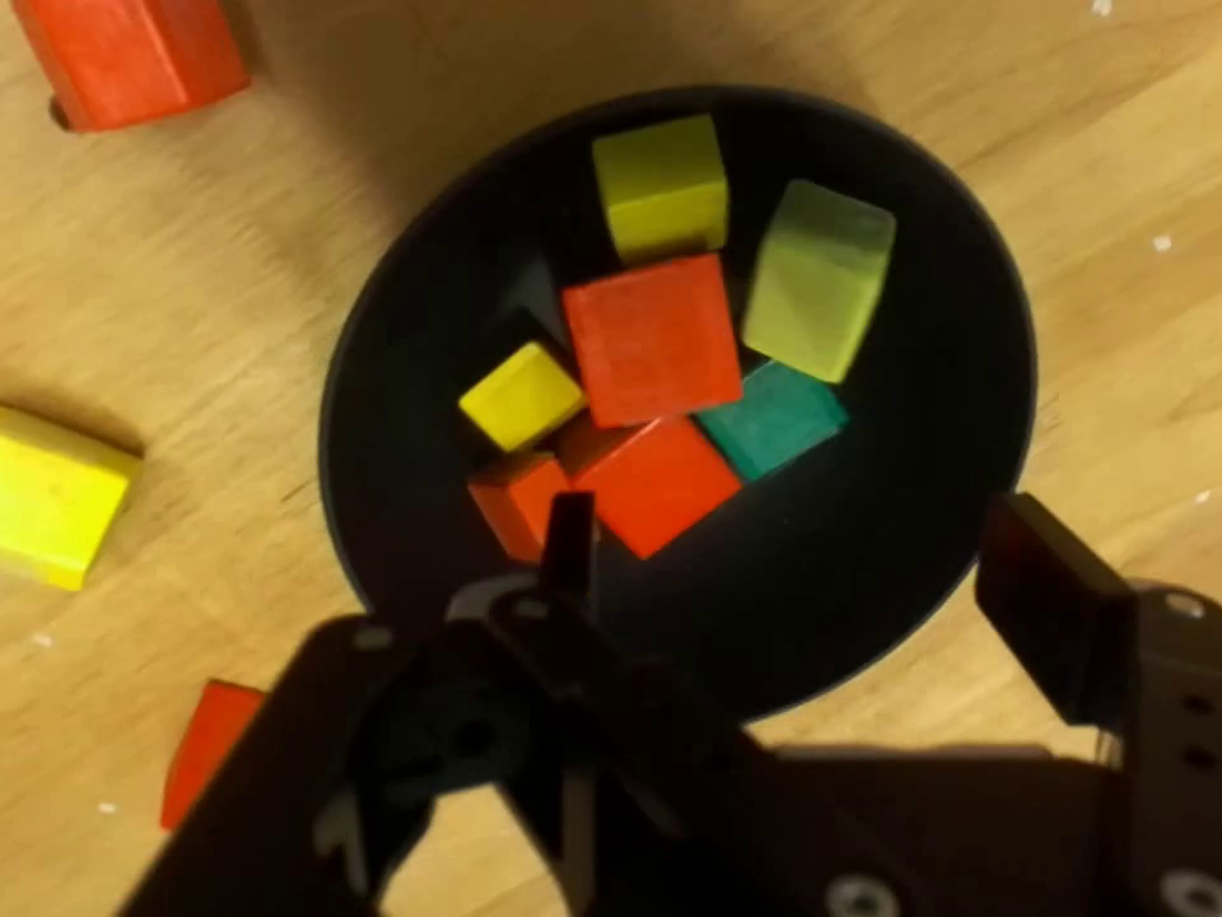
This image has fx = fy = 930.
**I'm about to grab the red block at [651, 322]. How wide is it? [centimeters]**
Approx. 3.9 cm

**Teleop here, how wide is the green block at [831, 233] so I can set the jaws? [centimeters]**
Approx. 3.0 cm

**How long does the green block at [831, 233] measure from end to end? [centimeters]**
Approx. 4.2 cm

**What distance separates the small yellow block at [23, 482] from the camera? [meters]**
Approx. 0.227 m

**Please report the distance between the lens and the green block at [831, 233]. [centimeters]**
Approx. 22.0 cm

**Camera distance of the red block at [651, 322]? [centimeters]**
Approx. 22.8 cm

